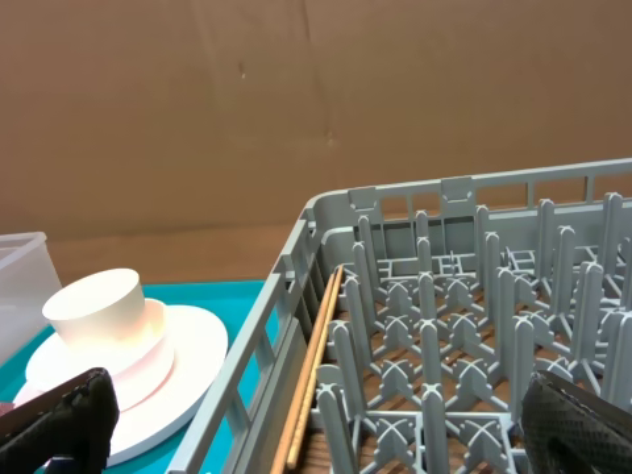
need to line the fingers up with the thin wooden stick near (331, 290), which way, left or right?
Right
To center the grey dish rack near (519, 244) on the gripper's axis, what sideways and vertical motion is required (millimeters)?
202 mm to the right / 116 mm down
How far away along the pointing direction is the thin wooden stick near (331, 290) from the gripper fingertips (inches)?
11.7 in
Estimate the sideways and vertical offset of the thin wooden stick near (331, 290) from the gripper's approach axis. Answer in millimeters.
11 mm to the right / 158 mm down
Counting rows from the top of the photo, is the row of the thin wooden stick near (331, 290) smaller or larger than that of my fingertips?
Smaller
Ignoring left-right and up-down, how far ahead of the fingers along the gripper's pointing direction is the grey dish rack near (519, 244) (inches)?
12.5 in
